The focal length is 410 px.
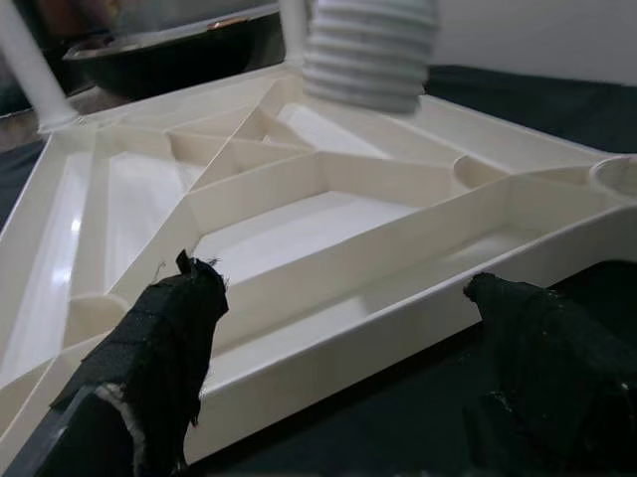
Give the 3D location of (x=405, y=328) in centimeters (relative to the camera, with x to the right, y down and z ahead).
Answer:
(2.8, 3.0, 13.4)

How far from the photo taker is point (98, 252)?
238 mm

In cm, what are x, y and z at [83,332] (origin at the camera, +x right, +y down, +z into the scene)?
(-8.9, 3.6, 15.2)

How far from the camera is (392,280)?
0.606ft

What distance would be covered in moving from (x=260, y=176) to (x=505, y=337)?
192 mm

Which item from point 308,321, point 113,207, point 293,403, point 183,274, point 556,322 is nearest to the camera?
point 556,322

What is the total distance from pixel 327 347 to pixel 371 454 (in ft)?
0.118

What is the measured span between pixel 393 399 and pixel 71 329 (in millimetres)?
119

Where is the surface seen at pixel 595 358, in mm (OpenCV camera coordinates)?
(43, 19, 63)

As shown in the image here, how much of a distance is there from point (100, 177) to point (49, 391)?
0.256 m

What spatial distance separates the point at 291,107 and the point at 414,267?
1.055 feet

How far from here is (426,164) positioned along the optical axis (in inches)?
8.76

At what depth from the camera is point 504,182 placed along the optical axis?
19.1 cm

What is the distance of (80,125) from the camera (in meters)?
0.437

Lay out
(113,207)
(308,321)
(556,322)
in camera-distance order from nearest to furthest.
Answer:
(556,322) → (308,321) → (113,207)

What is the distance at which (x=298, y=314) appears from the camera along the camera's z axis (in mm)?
174

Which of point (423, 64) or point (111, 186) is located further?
point (111, 186)

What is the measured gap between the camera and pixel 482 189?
0.612ft

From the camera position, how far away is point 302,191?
0.269 metres

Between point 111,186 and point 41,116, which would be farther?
point 41,116

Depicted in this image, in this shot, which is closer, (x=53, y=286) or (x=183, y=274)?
(x=183, y=274)

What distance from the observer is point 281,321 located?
0.173 m

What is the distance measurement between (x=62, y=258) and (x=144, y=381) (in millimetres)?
212
